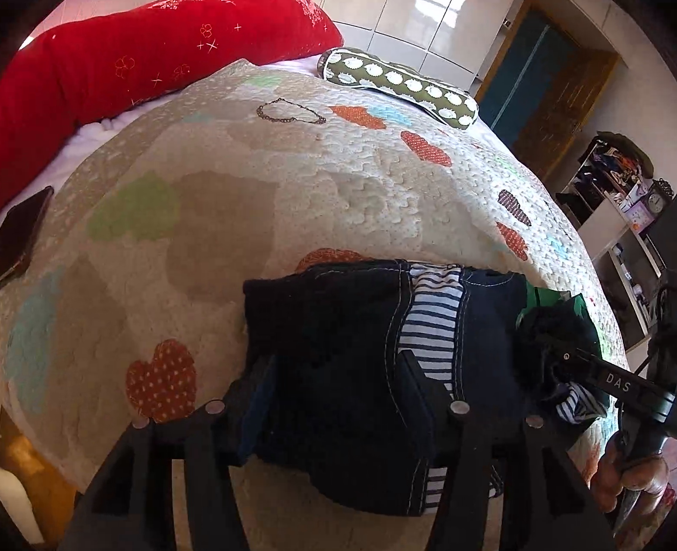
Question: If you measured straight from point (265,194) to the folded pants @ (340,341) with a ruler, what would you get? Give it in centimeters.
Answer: 13.4 cm

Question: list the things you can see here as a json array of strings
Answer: ["bed", "quilt with heart pattern", "dark folded clothing with striped panel", "red pillow or cushion", "green bolster with white pattern", "beaded necklace or bracelet", "phone", "black grippers", "hand", "cluttered shelves", "doorway"]

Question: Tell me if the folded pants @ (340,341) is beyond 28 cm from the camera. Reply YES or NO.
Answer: NO

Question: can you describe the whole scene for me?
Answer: a dark piece of clothing with a black and white striped panel lies folded on a bed covered by a beige quilt with colorful hearts, with black gripper jaws in front of it and another gripper held by a hand at the right. a long red cushion, a green patterned bolster, a beaded loop and a dark phone are also on the bed. in the background there's a doorway and some cluttered shelves.

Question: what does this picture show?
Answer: black grippers working with a folded dark garment on a bed with a heart-patterned quilt.

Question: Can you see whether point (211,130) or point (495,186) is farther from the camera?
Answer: Point (495,186)

